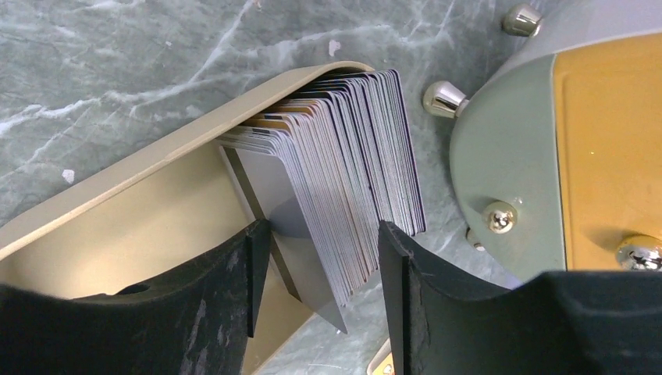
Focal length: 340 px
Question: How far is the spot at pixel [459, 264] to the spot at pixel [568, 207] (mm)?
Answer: Around 151 millimetres.

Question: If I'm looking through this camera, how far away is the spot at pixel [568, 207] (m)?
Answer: It's 0.201 metres away.

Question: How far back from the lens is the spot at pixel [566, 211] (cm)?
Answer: Around 20.4 centimetres.

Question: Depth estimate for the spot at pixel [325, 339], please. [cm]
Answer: It's roughly 23.7 centimetres from the lens.

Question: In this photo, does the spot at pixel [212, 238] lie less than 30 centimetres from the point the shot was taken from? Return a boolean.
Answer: true

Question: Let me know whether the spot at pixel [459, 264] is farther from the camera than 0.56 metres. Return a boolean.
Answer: false

